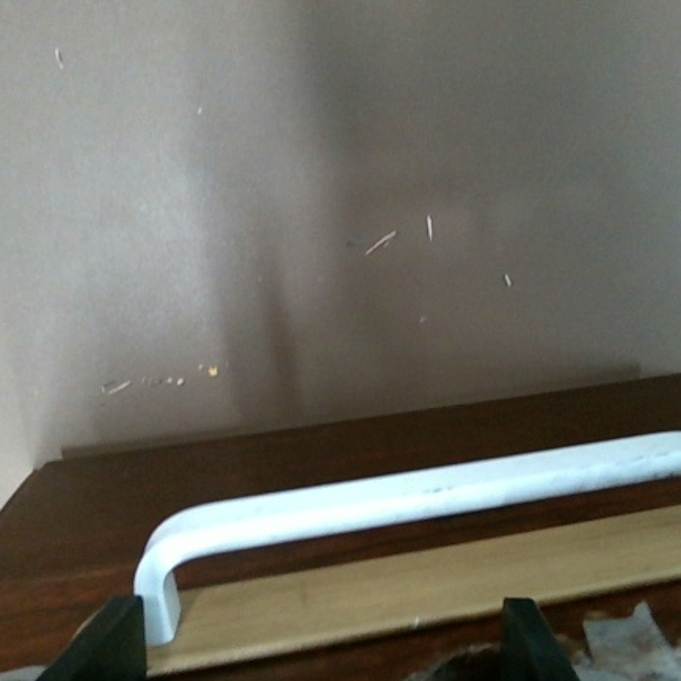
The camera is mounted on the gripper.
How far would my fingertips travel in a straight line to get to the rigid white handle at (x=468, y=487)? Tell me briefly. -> The distance separating the rigid white handle at (x=468, y=487) from the fingertips is 2.1 inches.
